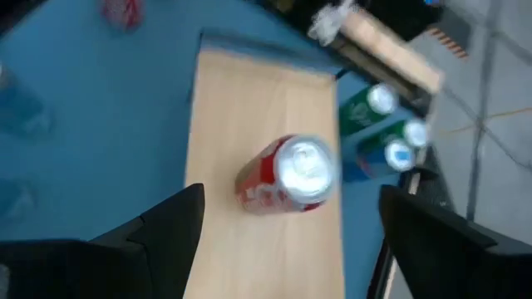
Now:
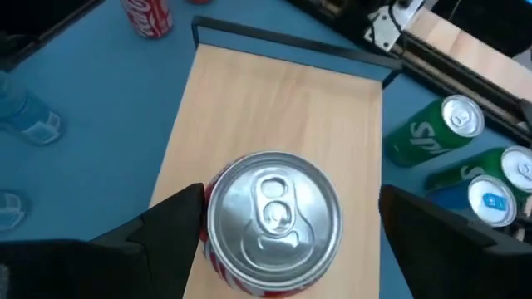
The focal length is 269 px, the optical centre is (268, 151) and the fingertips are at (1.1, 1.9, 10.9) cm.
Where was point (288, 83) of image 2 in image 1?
[270, 82]
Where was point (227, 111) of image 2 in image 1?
[229, 107]
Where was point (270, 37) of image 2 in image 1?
[254, 45]
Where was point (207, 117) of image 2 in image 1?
[215, 112]
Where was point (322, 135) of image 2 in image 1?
[297, 120]
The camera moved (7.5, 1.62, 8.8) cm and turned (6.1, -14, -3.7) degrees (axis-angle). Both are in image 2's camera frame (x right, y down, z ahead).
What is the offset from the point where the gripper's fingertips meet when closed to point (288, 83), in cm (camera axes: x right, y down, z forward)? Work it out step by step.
In image 1: (270, 82)
Lens distortion: small
Without the rotation = (270, 82) rotated by (-6.1, 14, 3.7) degrees = (340, 113)
Parallax in x = 340 - 288 = 52 px
Pixels from centre = 340 - 268 = 72 px
Depth = (focal length * move right - pixels from centre * move ahead) / parallax = (269 * 7.5 - 72 * 8.8) / 52 = (2017.5 - 633.6) / 52 = 1383.9 / 52 = 26.6 cm
Right of the camera = (x - centre x) * depth / focal length = (288 - 268) * 26.6 / 269 = 2.0 cm
Down from the camera = (y - centre y) * depth / focal length = (83 - 151) * 26.6 / 269 = -6.7 cm
Offset = (right, down, depth) - fingertips = (2.0, -6.7, 26.6) - (1.1, 1.9, 10.9) = (0.9, -8.6, 15.7) cm
Between the fingers? no
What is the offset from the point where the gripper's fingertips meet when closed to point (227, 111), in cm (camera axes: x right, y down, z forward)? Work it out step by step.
In image 1: (229, 107)
Lens distortion: small
Without the rotation = (229, 107) rotated by (-6.1, 14, 3.7) degrees = (297, 136)
Parallax in x = 297 - 227 = 70 px
Pixels from centre = 297 - 268 = 29 px
Depth = (focal length * move right - pixels from centre * move ahead) / parallax = (269 * 7.5 - 29 * 8.8) / 70 = (2017.5 - 255.2) / 70 = 1762.3 / 70 = 25.2 cm
Right of the camera = (x - centre x) * depth / focal length = (227 - 268) * 25.2 / 269 = -3.8 cm
Down from the camera = (y - centre y) * depth / focal length = (111 - 151) * 25.2 / 269 = -3.7 cm
Offset = (right, down, depth) - fingertips = (-3.8, -3.7, 25.2) - (1.1, 1.9, 10.9) = (-4.9, -5.6, 14.3) cm
Between the fingers? no
